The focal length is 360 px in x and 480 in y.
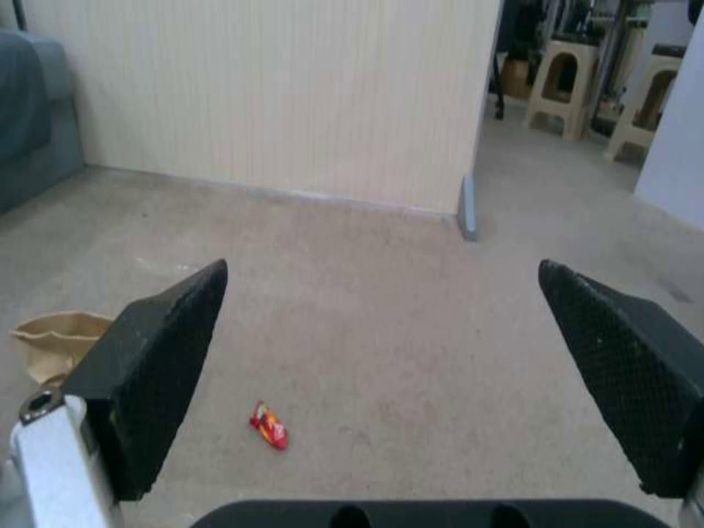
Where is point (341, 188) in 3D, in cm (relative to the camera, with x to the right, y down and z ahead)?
(-3.4, -18.5, 116.9)

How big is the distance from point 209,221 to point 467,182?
76.8 cm

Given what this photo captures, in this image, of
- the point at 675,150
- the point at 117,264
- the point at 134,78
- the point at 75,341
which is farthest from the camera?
the point at 675,150

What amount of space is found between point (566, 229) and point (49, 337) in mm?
1345

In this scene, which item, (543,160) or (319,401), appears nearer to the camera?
(319,401)

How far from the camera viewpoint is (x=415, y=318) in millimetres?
745

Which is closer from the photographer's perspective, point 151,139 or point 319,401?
point 319,401

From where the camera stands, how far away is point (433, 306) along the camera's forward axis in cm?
78.4

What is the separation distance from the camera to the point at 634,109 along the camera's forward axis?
1.98 metres

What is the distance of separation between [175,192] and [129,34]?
0.35m

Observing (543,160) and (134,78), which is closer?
(134,78)

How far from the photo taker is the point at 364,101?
1.06 m

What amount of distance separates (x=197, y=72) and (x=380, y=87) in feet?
1.77

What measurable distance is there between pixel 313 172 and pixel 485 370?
721 mm

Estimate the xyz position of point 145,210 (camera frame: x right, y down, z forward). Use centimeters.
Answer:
(-55.7, -11.0, 97.1)

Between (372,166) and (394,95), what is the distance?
0.17 meters

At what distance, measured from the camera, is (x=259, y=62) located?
1.04 m

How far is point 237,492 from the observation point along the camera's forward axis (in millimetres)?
447

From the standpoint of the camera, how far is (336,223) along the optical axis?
103.8 centimetres

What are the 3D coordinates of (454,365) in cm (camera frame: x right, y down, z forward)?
(18.4, 13.7, 65.0)

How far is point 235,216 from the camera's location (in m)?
1.00

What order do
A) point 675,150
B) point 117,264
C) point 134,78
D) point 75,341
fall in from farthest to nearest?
point 675,150, point 134,78, point 117,264, point 75,341

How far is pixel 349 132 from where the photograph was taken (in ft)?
3.61
